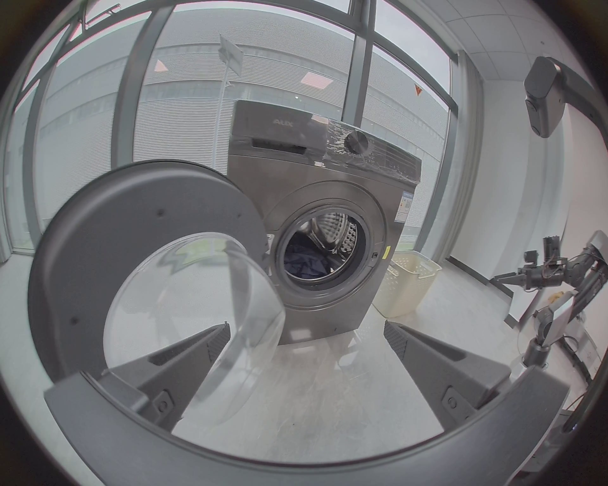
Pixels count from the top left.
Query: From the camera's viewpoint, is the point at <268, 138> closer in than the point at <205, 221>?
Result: no
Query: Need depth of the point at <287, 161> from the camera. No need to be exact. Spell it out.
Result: fourteen inches
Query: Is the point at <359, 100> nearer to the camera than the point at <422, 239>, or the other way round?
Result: the point at <359, 100>
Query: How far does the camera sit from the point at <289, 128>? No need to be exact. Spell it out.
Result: twelve inches
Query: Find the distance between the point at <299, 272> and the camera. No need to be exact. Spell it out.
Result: twenty-six inches
